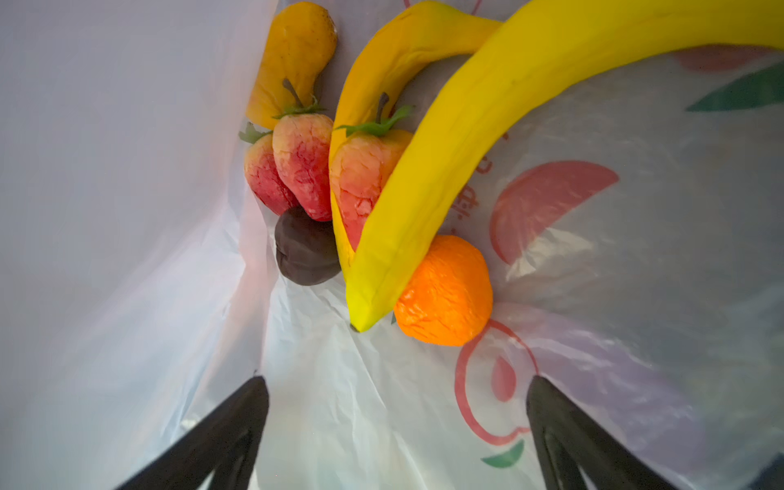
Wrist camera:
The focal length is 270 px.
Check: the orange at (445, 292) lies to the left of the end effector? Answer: No.
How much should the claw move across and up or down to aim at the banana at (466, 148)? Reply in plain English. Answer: Shift 0.028 meters to the right and 0.069 meters up.
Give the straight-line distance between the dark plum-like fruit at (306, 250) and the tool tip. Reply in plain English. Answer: Looks like 0.126 meters.
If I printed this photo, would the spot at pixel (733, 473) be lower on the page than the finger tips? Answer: Yes.
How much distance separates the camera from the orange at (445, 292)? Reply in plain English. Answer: It's roughly 0.134 meters from the lens.
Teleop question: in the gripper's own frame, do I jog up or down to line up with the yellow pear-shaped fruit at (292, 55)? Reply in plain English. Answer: For pointing at the yellow pear-shaped fruit at (292, 55), the required vertical shift in the end effector's frame is up.
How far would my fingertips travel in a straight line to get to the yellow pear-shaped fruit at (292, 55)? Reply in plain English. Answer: Distance is 0.192 meters.
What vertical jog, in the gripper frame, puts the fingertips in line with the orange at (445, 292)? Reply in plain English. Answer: Shift 0.006 meters up to line up.
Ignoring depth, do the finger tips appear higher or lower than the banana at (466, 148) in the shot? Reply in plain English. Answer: In the shot, the finger tips appear lower than the banana at (466, 148).
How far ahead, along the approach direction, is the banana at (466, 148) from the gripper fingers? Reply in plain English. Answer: Roughly 0.050 meters ahead of the tips.
